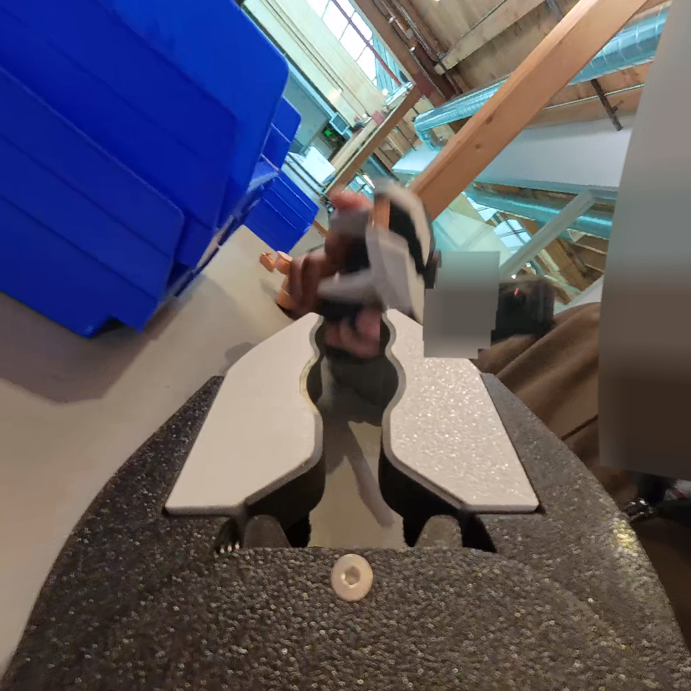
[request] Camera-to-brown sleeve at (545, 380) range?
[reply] 0.343 metres
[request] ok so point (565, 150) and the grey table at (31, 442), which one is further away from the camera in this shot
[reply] Point (565, 150)
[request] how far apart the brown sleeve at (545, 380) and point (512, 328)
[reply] 0.130 metres
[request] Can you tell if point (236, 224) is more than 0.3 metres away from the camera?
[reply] No
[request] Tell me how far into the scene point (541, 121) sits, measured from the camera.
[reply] 4.183 metres
